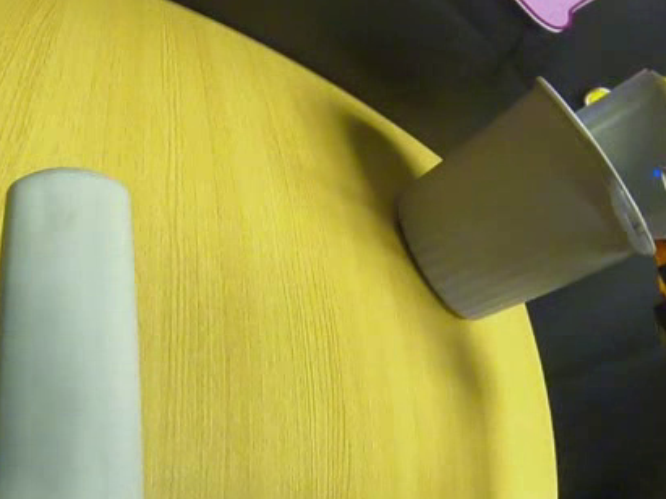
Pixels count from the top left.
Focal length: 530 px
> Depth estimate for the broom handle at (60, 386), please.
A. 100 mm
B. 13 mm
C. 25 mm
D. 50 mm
A. 100 mm
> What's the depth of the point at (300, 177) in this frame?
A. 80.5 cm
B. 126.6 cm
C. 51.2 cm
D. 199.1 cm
C. 51.2 cm
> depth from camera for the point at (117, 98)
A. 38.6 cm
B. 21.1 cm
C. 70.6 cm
A. 38.6 cm
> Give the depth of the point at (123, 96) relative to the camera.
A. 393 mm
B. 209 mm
A. 393 mm
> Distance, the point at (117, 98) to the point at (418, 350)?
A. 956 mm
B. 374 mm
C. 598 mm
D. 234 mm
B. 374 mm
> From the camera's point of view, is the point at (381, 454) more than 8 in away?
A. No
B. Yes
B. Yes
